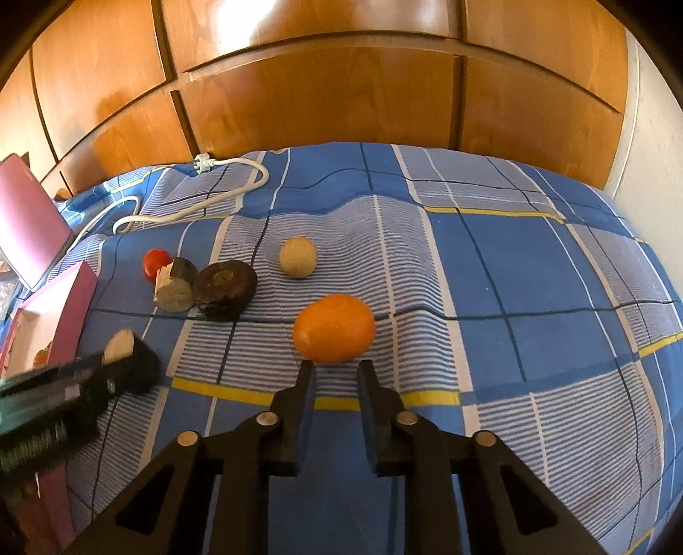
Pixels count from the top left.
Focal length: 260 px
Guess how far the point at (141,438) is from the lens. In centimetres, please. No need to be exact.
about 10 cm
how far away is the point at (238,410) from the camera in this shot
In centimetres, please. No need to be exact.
about 12 cm
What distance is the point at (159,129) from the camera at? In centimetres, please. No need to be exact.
about 27 cm
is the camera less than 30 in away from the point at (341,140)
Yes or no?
yes
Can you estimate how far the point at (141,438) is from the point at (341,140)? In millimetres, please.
about 381 mm
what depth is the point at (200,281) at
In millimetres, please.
about 150 mm
